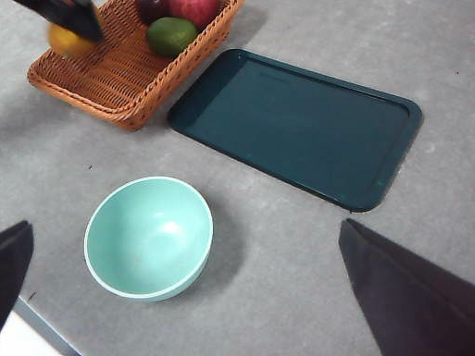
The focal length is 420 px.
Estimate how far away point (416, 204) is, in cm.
40.9
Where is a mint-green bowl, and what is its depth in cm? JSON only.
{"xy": [149, 237], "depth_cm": 43.5}
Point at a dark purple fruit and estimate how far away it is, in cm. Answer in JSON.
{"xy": [153, 1], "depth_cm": 60.6}
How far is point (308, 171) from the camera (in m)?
0.449
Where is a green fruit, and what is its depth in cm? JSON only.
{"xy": [170, 34], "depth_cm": 55.9}
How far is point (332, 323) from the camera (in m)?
0.356
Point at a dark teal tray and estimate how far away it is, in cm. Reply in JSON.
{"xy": [298, 125], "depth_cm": 49.2}
